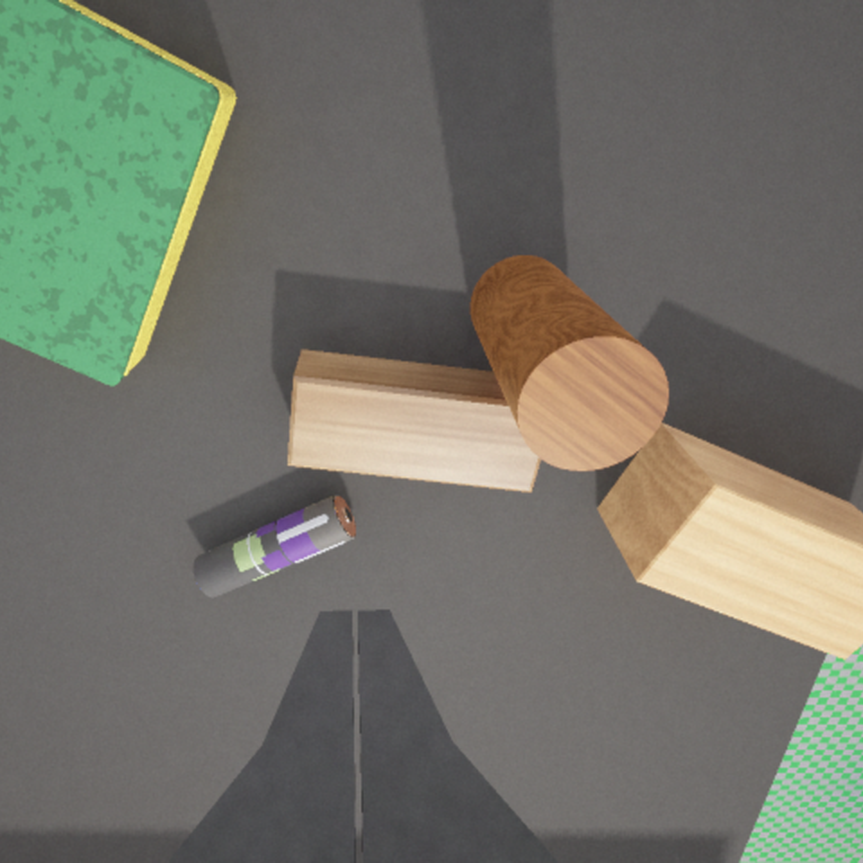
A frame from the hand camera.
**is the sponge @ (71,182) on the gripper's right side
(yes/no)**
no

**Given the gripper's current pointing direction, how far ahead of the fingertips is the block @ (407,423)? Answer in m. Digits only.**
0.091

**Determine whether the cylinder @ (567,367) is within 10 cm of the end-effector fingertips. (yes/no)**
yes

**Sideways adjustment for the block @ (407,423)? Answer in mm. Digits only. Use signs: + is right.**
18

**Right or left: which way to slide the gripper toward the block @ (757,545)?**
right

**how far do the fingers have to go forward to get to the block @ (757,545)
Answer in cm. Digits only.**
7.1

